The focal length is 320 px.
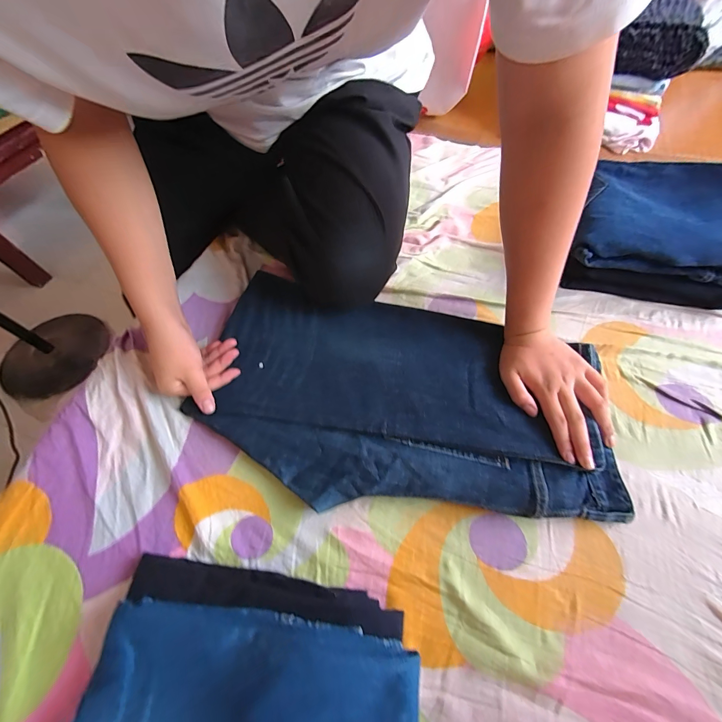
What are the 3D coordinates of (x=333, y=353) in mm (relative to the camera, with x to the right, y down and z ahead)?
(-37, -11, 443)

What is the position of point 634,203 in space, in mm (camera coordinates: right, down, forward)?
(400, -229, 474)

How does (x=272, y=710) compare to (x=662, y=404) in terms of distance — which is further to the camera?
(x=662, y=404)

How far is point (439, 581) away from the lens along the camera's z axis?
12.71 inches

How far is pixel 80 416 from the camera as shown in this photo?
0.400m

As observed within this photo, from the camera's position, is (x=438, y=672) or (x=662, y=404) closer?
(x=438, y=672)

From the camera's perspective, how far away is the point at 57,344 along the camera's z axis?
1.110 metres

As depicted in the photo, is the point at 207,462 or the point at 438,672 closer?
the point at 438,672

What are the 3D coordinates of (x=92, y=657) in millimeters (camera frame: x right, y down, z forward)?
(-244, 270, 296)

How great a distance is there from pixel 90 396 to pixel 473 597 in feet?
1.632

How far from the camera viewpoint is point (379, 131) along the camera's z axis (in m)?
0.415

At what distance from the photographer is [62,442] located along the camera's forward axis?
1.268ft

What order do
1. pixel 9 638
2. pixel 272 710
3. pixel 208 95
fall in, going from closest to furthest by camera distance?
pixel 272 710 → pixel 208 95 → pixel 9 638

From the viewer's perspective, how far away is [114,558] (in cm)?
33.6

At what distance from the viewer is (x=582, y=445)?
1.159 feet

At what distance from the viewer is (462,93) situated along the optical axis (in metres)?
0.656

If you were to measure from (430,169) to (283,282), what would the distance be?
41.6 cm

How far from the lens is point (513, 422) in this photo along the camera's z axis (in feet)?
1.256

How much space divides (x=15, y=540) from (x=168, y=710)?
244 millimetres

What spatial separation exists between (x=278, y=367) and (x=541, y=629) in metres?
0.391

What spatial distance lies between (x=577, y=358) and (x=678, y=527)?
19.6 cm

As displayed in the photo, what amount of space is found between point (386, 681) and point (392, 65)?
0.672 m

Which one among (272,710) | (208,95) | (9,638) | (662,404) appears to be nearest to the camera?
(272,710)
